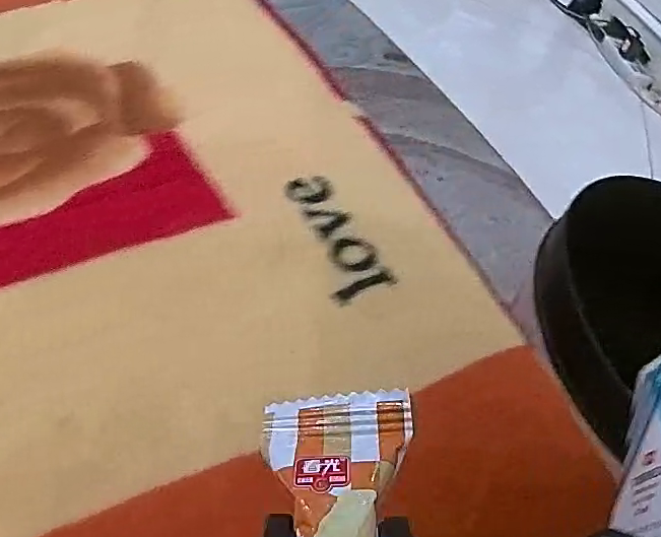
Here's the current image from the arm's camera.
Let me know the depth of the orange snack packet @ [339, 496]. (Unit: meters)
~0.107 m.

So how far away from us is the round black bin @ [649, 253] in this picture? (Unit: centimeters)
~37.0 cm.

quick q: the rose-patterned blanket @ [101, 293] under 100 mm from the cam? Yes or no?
No.

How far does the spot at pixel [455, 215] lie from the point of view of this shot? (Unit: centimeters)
~97.8 cm.

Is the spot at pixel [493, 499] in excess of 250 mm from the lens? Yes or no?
No.

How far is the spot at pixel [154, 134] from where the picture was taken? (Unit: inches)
~9.7 in.

